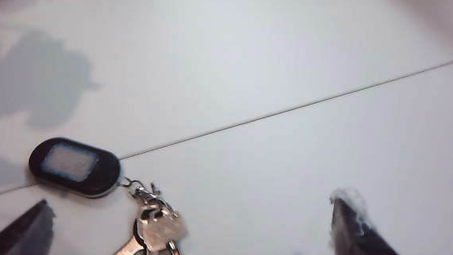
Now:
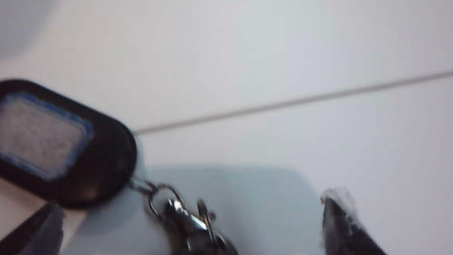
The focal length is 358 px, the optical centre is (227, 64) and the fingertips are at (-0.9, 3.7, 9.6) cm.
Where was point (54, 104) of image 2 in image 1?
[77, 147]
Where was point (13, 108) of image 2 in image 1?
[58, 151]
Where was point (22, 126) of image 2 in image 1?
[63, 158]
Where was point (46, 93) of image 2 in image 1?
[72, 142]
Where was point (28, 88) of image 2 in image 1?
[64, 141]
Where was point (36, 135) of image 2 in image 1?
[70, 161]
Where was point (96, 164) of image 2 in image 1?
[101, 172]
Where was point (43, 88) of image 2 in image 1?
[70, 140]
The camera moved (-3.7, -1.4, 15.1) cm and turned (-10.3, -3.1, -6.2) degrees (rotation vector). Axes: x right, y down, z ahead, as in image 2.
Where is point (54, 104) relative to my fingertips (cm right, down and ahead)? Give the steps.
In image 1: (77, 147)
Lens distortion: small
Without the rotation = (77, 147) rotated by (10.3, 3.1, 6.2) degrees = (98, 65)
Parallax in x = 98 - 54 = 44 px
Pixels from centre = 98 - 227 = -129 px
Depth = (focal length * move right - pixels from centre * move ahead) / parallax = (358 * (-3.7) - (-129) * 15.1) / 44 = (-1324.6 - (-1947.9)) / 44 = 623.3 / 44 = 14.2 cm
Right of the camera = (x - centre x) * depth / focal length = (54 - 227) * 14.2 / 358 = -6.9 cm
Down from the camera = (y - centre y) * depth / focal length = (104 - 64) * 14.2 / 358 = 1.6 cm
From the fingertips = (right, down, depth) - fingertips = (-6.9, 1.6, 14.2) - (-0.9, 3.7, 9.6) = (-6.0, -2.1, 4.6) cm
Between the fingers? no
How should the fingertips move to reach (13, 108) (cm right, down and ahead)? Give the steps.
In image 1: (58, 151)
Lens distortion: small
Without the rotation = (58, 151) rotated by (10.3, 3.1, 6.2) degrees = (80, 67)
Parallax in x = 80 - 13 = 67 px
Pixels from centre = 80 - 227 = -147 px
Depth = (focal length * move right - pixels from centre * move ahead) / parallax = (358 * (-3.7) - (-147) * 15.1) / 67 = (-1324.6 - (-2219.7)) / 67 = 895.1 / 67 = 13.4 cm
Right of the camera = (x - centre x) * depth / focal length = (13 - 227) * 13.4 / 358 = -8.0 cm
Down from the camera = (y - centre y) * depth / focal length = (108 - 64) * 13.4 / 358 = 1.6 cm
From the fingertips = (right, down, depth) - fingertips = (-8.0, 1.6, 13.4) - (-0.9, 3.7, 9.6) = (-7.1, -2.1, 3.8) cm
Between the fingers? no
